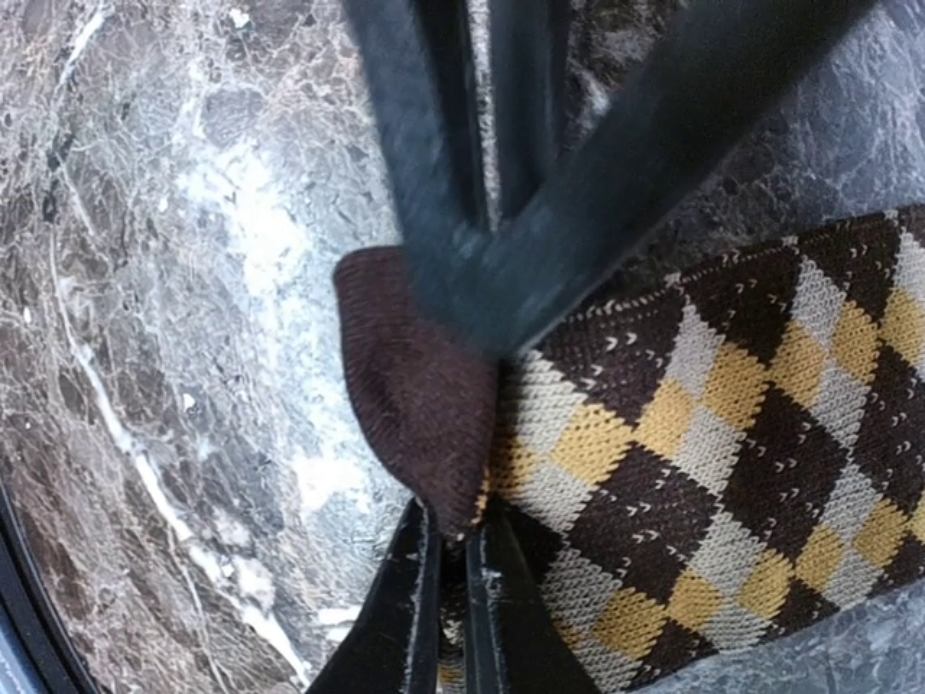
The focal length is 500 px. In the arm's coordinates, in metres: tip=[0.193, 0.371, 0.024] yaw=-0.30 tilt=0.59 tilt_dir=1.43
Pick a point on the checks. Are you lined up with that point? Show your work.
Checks: at (723, 420)
Going straight down, the gripper lands at: (463, 498)
Gap right in the picture ≈ 0.048 m
Gap up in the picture ≈ 0.018 m
Picture right, in the arm's axes = (cos(yaw), sin(yaw)) = (cos(-0.30), sin(-0.30)) = (0.955, -0.296)
Picture up, in the arm's axes = (-sin(yaw), cos(yaw)) = (0.296, 0.955)
Move = gap right × picture right + gap up × picture up = 0.048 × (0.955, -0.296) + 0.018 × (0.296, 0.955) = (0.051, 0.003) m
Target = tip + move = (0.193, 0.371) + (0.051, 0.003) = (0.244, 0.374) m
Distance to move = √(0.051² + 0.003²) = 0.051 m
Lined up (within 0.02 m)? 0.051 ≥ 0.02, so no
